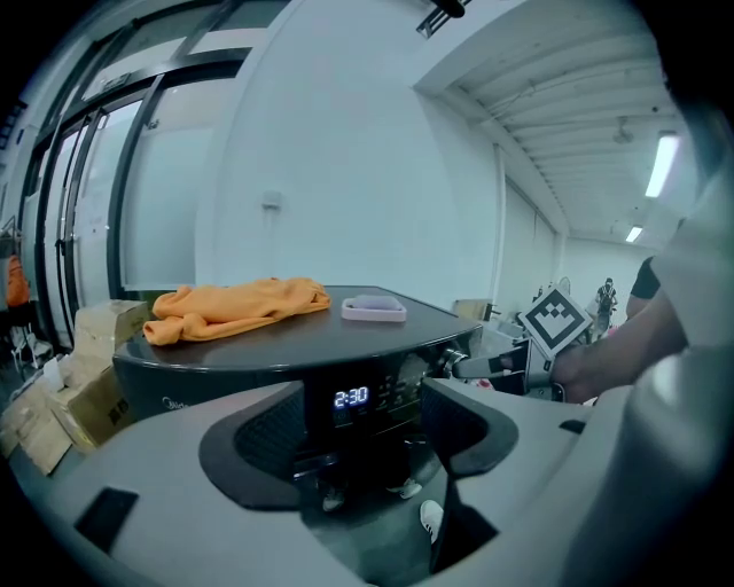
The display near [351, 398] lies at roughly 18.4 cm from the camera.
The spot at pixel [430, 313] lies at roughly 37.8 cm from the camera.
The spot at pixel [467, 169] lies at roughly 114.9 cm from the camera.
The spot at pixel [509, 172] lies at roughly 155.6 cm from the camera.
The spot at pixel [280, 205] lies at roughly 75.3 cm from the camera.
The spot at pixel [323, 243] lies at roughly 87.7 cm from the camera.
